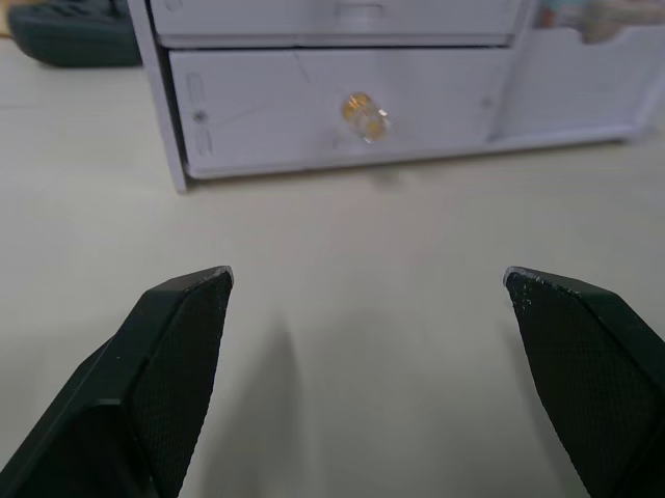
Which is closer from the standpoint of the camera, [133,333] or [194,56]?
[133,333]

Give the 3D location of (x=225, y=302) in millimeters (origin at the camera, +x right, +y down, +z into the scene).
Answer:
(-25, 13, 96)

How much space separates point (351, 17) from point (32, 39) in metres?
0.28

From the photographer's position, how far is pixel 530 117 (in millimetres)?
224

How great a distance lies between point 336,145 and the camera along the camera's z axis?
193mm

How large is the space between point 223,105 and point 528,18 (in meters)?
0.14

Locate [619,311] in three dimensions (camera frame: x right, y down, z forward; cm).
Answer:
(4.9, 1.1, 6.9)

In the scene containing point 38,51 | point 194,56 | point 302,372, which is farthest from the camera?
point 38,51

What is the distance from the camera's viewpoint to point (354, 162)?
0.20m

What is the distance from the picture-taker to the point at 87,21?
30.4 centimetres

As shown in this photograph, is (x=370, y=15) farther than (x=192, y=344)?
Yes

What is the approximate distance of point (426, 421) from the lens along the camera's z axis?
10.2 cm

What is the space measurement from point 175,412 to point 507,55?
0.20 meters

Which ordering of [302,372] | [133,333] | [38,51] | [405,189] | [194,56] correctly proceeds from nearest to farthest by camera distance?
[133,333] → [302,372] → [194,56] → [405,189] → [38,51]

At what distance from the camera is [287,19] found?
15.5 cm

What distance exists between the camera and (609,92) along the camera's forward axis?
23.0 cm

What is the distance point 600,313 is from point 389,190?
138 millimetres

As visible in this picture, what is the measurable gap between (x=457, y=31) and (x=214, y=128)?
0.370 feet

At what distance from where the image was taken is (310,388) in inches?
4.40

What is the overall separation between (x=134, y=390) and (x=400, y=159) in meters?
0.18

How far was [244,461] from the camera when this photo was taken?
94mm

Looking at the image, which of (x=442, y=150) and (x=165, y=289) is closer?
(x=165, y=289)

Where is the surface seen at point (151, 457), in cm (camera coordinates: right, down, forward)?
(-2.7, 3.2, 6.0)
